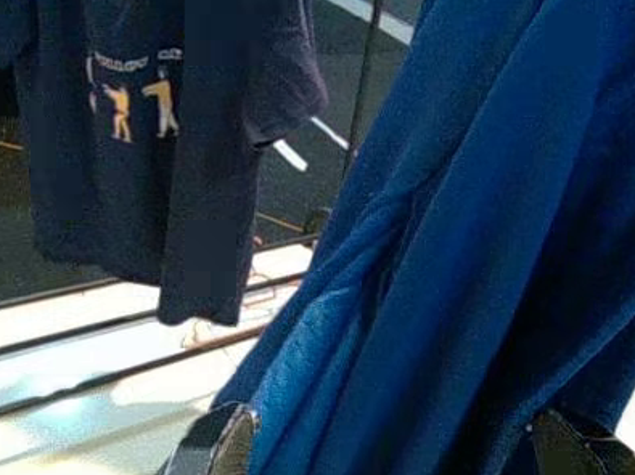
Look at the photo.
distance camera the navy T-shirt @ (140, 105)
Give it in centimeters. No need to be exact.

Roughly 69 centimeters

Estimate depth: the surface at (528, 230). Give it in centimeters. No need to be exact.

Roughly 10 centimeters

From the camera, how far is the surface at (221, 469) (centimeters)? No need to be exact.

Roughly 9 centimeters

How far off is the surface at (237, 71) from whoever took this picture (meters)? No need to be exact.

Roughly 0.64 meters

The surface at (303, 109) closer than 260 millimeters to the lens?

No

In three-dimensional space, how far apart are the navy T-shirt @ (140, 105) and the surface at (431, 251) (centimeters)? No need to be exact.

Roughly 63 centimeters

